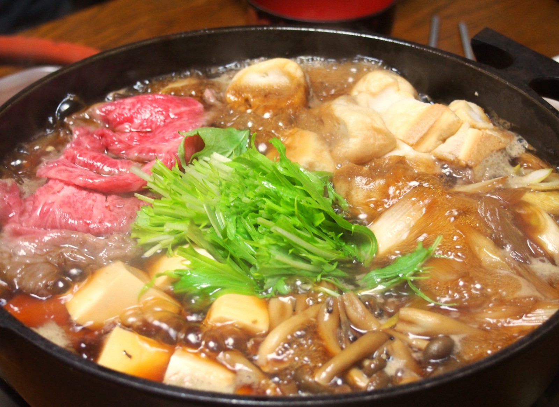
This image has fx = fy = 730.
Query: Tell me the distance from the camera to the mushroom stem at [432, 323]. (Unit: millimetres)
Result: 278 millimeters
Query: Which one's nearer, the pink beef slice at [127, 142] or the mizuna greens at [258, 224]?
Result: The mizuna greens
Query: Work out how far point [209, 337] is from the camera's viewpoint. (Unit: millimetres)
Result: 280 millimeters
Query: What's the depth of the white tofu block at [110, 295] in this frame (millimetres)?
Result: 287 millimeters
